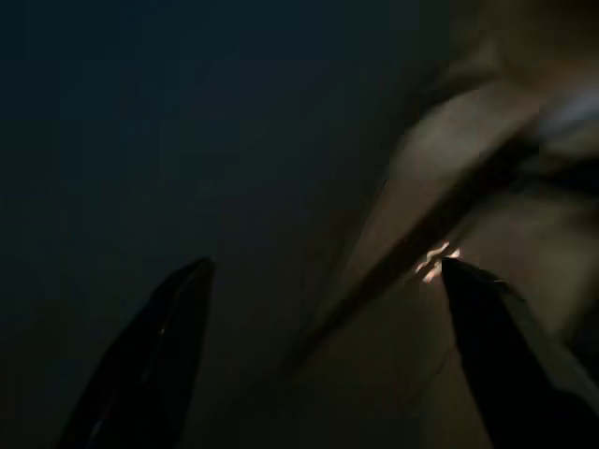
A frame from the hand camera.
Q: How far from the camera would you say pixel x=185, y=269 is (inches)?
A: 3.8 inches
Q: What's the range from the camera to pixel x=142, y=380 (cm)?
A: 6.7 centimeters
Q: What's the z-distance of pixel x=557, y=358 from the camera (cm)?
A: 6.7 centimeters
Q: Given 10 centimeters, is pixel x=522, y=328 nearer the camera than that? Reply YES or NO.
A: YES
